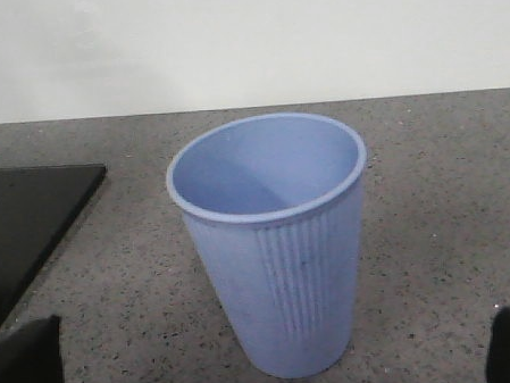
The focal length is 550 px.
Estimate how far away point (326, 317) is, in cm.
23.9
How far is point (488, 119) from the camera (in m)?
0.439
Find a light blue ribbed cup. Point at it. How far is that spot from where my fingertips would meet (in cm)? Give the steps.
Where the fingertips would meet: pixel (282, 352), depth ≈ 11.7 cm
Light blue ribbed cup: pixel (266, 188), depth ≈ 27.2 cm
Ahead = object depth − fingertip depth = 27.2 − 11.7 = 15.5 cm
Right of the fingertips ≈ -0.7 cm
Down from the fingertips ≈ -3.9 cm
Total distance = √(ahead² + right² + down²) = √(15.5² + (-0.7)² + (-3.9)²) = 16.0 cm
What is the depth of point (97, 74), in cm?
52.2
